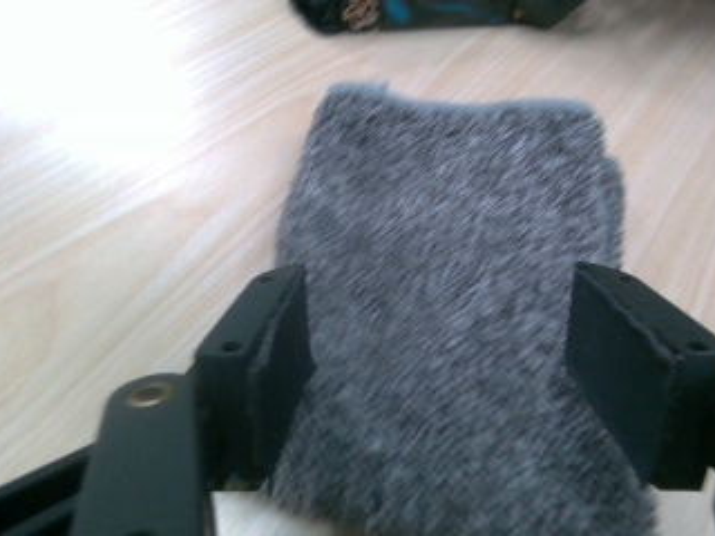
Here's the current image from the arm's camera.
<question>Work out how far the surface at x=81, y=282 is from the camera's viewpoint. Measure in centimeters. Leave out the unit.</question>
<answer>16.3</answer>
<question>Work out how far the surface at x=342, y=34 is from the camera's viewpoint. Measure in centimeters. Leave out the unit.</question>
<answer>24.6</answer>
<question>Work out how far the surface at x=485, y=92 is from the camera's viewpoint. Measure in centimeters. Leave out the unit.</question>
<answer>22.1</answer>
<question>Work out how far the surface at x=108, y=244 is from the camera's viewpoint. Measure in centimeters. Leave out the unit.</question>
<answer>17.2</answer>
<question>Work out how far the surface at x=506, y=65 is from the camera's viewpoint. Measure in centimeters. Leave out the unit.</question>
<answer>23.4</answer>
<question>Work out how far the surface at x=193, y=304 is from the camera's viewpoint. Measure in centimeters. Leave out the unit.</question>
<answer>15.9</answer>
